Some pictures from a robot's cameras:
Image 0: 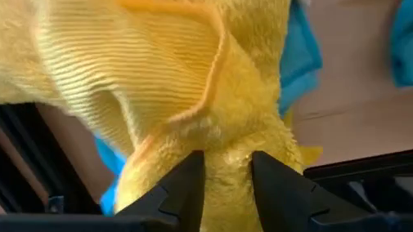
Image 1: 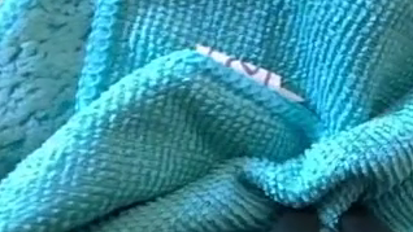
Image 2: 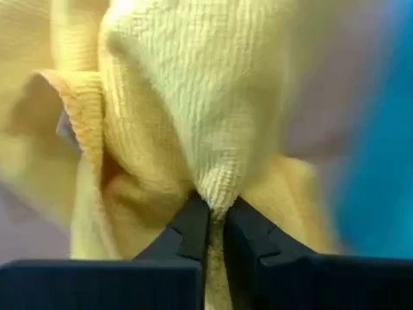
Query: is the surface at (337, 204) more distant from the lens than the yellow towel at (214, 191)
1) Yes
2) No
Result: 1)
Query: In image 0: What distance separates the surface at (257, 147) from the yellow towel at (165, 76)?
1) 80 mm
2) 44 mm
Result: 2)
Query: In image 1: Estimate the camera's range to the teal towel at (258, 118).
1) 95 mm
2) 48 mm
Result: 1)
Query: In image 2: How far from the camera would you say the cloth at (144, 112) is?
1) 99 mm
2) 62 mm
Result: 1)
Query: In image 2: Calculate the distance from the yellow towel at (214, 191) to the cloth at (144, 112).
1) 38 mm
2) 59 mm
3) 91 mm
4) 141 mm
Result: 1)
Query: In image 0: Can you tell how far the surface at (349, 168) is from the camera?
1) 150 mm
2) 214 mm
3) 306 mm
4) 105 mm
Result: 2)
